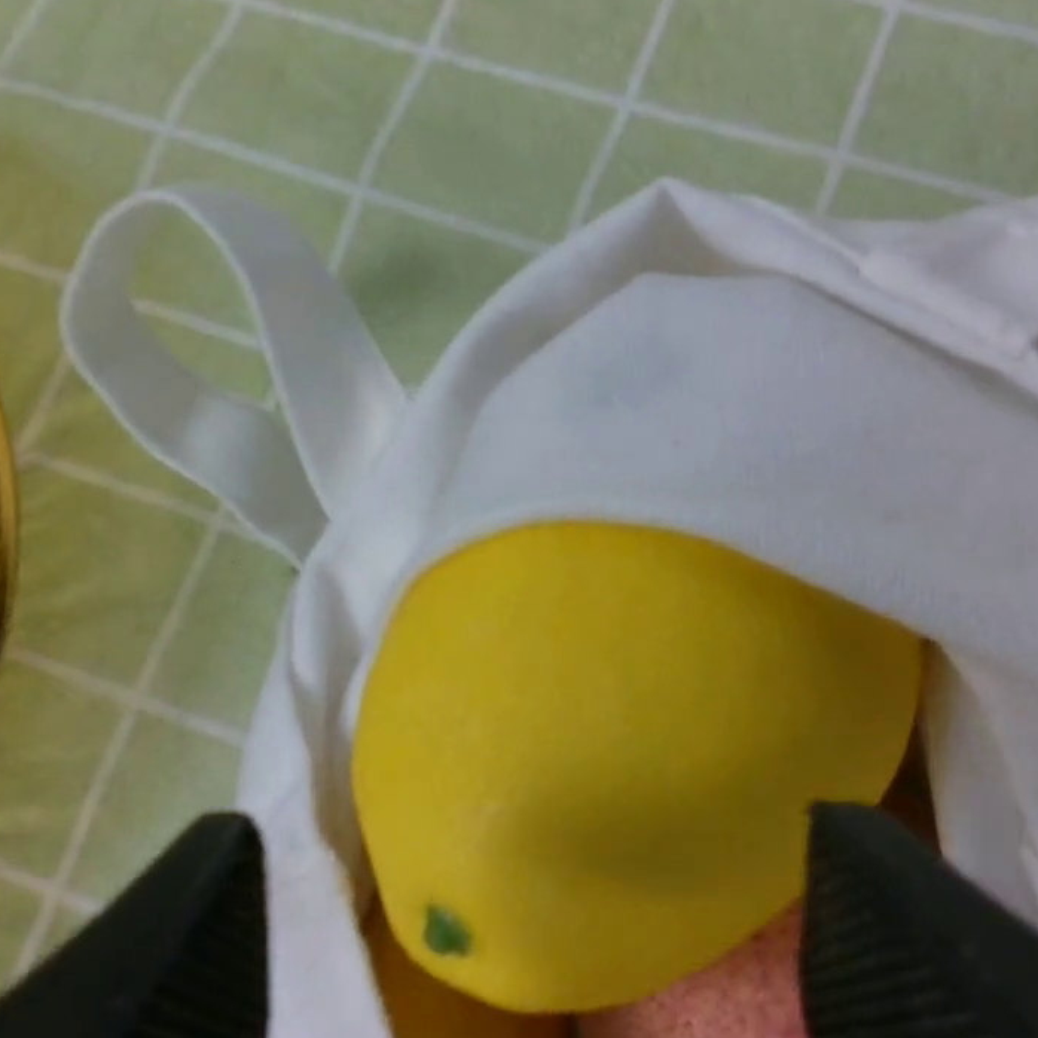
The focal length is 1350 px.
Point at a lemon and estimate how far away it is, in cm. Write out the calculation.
Position in the image: (620, 741)
Endpoints: (505, 1009), (712, 541)
Apparent span = √((712 − 505)² + (1009 − 541)²) = 512 px
True span ≈ 6.3 cm
Depth = focal length × true span / apparent span = 1350 × 6.3 / 512 = 16.6 cm
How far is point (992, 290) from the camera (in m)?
0.19
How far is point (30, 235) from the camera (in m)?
0.30
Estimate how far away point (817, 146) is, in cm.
29.0
